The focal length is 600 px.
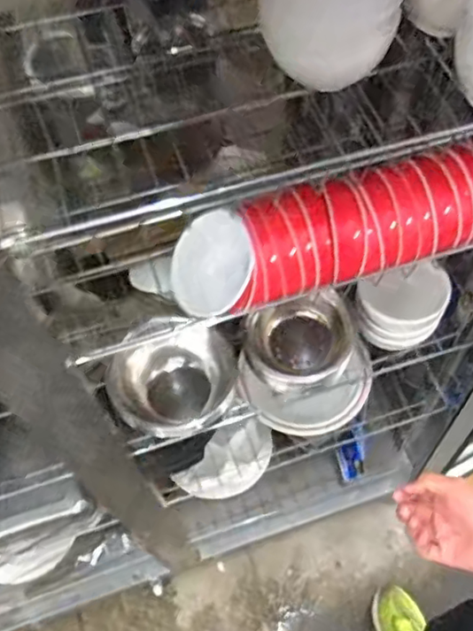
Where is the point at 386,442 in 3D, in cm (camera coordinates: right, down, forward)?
(33.3, 28.4, 130.0)

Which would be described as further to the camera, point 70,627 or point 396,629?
point 70,627

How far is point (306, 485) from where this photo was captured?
1.334 meters

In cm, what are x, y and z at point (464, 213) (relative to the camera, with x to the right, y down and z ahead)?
(23.8, -10.4, 62.4)

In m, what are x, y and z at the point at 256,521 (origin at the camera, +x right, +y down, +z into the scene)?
(0.044, 0.456, 1.293)

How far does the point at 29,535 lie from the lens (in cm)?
101.8

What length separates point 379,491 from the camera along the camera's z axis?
4.308 feet

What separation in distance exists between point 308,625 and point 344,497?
1.071 ft

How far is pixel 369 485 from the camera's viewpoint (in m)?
1.309

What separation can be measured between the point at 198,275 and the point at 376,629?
1.072 metres

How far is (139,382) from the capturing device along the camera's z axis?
814 millimetres

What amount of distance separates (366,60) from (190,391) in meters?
0.520

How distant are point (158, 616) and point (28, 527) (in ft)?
1.809

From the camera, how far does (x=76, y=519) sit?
1013mm

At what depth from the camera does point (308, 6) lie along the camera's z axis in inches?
19.66

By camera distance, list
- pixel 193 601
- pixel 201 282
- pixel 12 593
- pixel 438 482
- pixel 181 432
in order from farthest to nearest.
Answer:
pixel 193 601, pixel 12 593, pixel 181 432, pixel 201 282, pixel 438 482

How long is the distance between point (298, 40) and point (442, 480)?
0.431m

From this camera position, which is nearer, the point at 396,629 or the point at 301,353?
the point at 301,353

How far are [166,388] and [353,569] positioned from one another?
2.682ft

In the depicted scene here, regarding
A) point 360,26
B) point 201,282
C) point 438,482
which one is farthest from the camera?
point 201,282

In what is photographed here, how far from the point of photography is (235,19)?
534 millimetres

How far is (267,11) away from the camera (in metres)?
0.516
